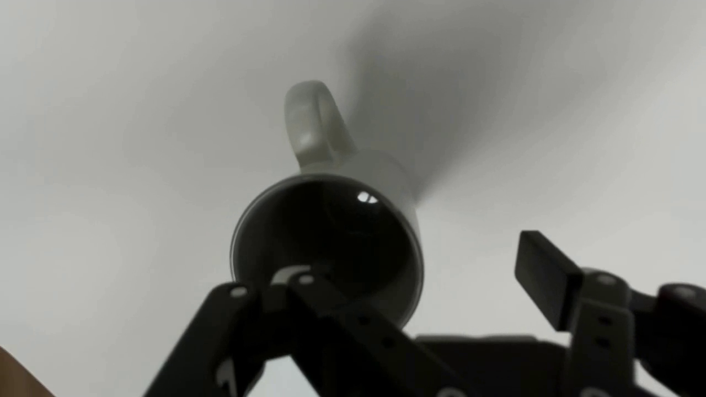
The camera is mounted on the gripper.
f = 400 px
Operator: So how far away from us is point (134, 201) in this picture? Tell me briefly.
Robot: Point (134, 201) sits about 315mm away.
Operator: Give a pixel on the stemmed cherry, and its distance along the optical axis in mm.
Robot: I can't answer that: there isn't a stemmed cherry in the photo.
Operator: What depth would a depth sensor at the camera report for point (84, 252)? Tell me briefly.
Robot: Its depth is about 337mm.
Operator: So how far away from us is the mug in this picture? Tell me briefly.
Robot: It's 278mm away.
